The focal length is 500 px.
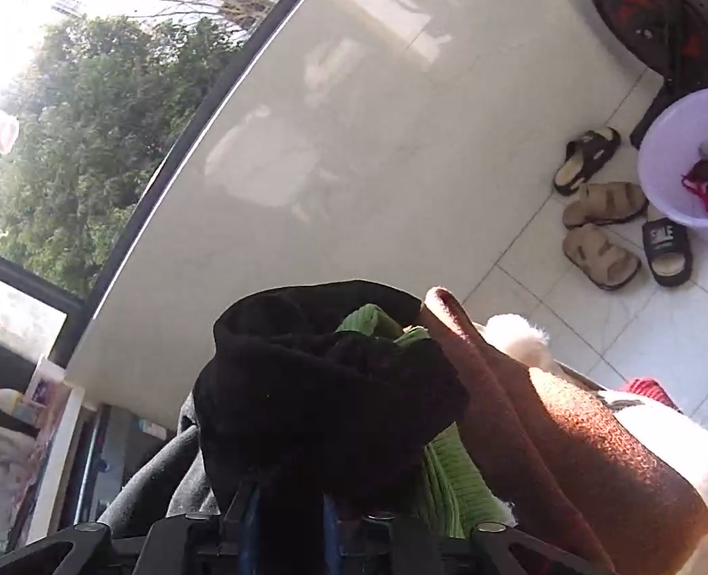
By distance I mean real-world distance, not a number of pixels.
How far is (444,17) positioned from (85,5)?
1.02 m

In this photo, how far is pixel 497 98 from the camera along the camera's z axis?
1.43 metres

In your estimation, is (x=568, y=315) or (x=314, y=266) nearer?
(x=568, y=315)

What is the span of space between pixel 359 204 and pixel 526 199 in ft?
1.85

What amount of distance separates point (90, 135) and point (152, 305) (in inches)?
22.04

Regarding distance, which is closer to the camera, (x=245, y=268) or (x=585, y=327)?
(x=585, y=327)

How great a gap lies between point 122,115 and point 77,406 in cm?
91.9

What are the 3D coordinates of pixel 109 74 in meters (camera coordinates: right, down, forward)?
(-0.676, -0.652, 1.261)

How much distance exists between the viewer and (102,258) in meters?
1.46

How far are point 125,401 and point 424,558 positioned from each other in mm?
1693

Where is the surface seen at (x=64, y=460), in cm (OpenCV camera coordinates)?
(-81.3, 46.7, 119.5)

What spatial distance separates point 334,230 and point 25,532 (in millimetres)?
1205

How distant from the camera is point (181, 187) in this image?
4.383 ft

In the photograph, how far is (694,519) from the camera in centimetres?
15.4

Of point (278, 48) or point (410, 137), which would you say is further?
point (410, 137)

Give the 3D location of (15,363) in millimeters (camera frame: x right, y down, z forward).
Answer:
(-1197, 232, 1493)

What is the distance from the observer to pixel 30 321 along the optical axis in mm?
1486

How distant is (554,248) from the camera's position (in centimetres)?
147.7

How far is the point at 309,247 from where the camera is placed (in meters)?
1.49

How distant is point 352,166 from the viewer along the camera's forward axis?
56.05 inches

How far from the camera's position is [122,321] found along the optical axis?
143.8 centimetres
